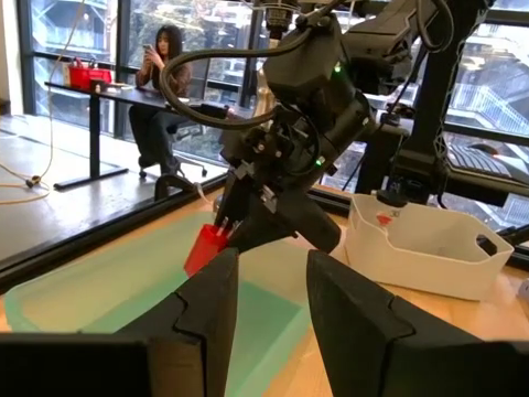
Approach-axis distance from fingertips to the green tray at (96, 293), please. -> 0.208 meters forward.
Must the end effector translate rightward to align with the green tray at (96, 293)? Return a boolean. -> False
